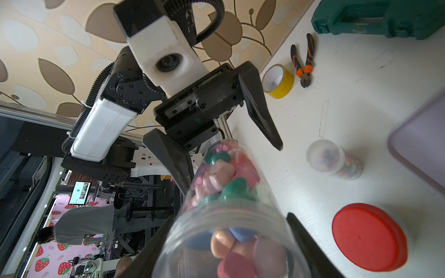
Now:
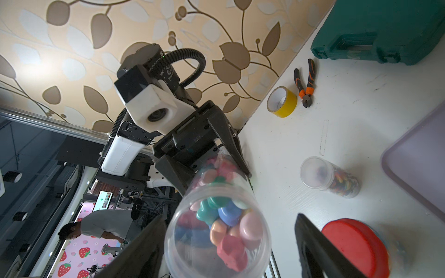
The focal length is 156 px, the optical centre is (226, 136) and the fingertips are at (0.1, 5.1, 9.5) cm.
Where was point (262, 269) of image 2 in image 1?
out of view
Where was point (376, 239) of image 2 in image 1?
[395, 224]
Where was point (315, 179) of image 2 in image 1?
[320, 163]
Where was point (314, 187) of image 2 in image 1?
[321, 171]
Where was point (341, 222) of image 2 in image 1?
[357, 209]
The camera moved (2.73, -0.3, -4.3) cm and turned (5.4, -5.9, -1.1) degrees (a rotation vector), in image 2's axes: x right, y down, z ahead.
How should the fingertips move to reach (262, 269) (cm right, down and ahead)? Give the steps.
Match in image 1: out of view, so can't triangulate
Depth ~ 9.2 cm
Right of the camera ~ 2.2 cm
Down from the camera ~ 7.4 cm
From the fingertips = (right, down, depth) - fingertips = (2.2, 7.4, 9.2) - (0.1, 5.1, 9.5) = (2.1, 2.3, -0.3) cm
Would closing now pinch that exact spot? no
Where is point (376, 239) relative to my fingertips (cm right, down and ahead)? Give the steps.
Match in image 1: (395, 224)
Lens distortion: small
With the camera's turn undone = (395, 224) rotated by (-5.4, 5.9, 1.1) degrees = (446, 263)
Disparity in x = 446 - 376 = 70 px
Pixels from centre = 446 - 226 = 220 px
Depth = (focal length * move right - pixels from centre * move ahead) / disparity = (156 * 2.73 - 220 * (-4.3)) / 70 = (425.88 - (-946)) / 70 = 1371.88 / 70 = 19.6 cm
Right of the camera ~ 19.0 cm
Down from the camera ~ 12.2 cm
From the fingertips = (right, down, depth) - fingertips = (19.0, 12.2, 19.6) - (0.1, 5.1, 9.5) = (18.9, 7.1, 10.1) cm
Would closing now pinch that exact spot? no
